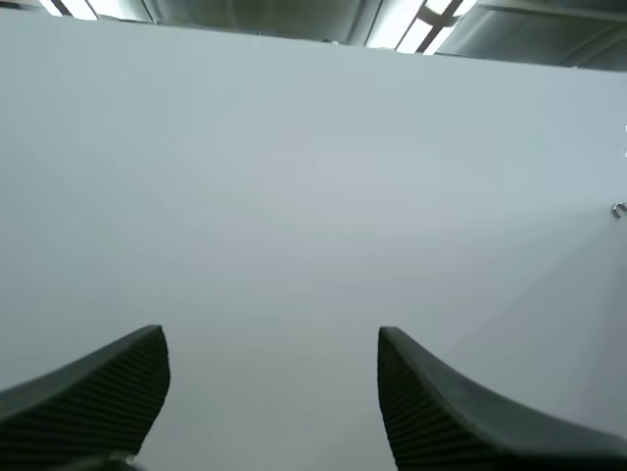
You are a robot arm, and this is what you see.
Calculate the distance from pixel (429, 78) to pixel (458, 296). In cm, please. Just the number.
22.2
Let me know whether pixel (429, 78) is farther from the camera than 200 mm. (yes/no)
yes
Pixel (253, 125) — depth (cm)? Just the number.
34.5
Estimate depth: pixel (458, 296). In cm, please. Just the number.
38.8
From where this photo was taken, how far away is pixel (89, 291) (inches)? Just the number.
13.1
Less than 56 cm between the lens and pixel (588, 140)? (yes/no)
yes
